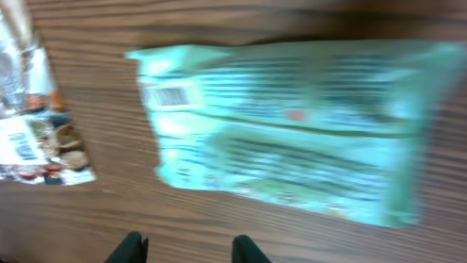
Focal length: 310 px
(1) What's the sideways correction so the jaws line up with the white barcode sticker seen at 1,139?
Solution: left: 5.3 in
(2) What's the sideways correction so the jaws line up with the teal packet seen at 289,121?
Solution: right: 1.4 in
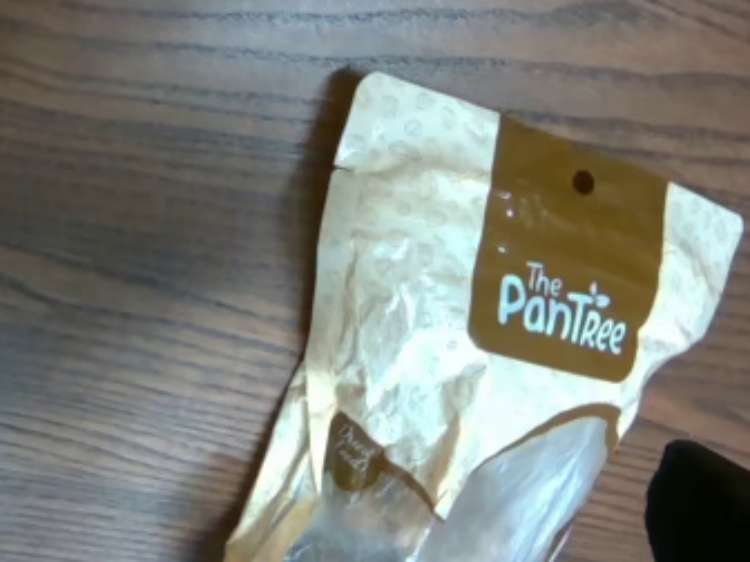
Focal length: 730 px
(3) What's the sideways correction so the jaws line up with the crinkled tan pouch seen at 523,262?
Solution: right: 2.5 in
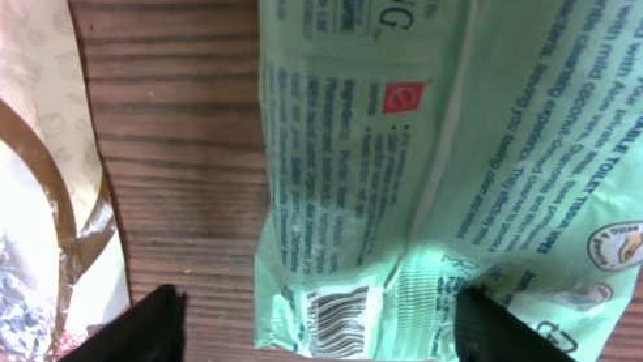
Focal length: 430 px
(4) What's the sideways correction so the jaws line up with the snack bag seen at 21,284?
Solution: left: 3.0 in
